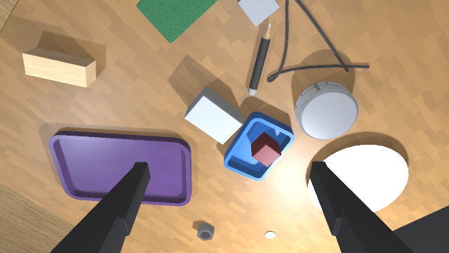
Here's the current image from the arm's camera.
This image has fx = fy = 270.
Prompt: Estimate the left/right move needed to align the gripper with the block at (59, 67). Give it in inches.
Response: left 9 inches

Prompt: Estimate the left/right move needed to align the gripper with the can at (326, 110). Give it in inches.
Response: right 6 inches

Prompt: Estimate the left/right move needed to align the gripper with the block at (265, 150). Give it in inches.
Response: right 2 inches

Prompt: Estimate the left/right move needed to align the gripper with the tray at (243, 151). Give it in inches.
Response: right 1 inch

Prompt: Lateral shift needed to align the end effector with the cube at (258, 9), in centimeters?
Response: right 3 centimeters

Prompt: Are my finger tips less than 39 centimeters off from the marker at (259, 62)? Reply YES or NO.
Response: YES

